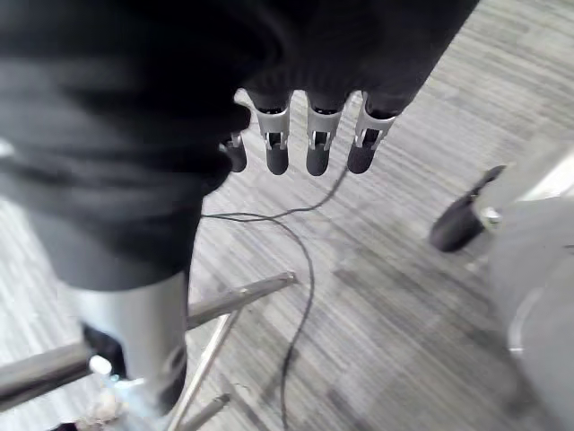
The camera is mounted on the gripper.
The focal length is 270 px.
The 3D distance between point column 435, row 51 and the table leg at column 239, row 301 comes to forty-three centimetres.
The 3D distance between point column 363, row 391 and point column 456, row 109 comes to sixty-one centimetres.
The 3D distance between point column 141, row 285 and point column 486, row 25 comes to seventy-one centimetres.
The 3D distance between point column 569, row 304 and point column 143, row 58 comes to twenty centimetres.
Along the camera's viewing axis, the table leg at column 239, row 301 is forty-five centimetres out.
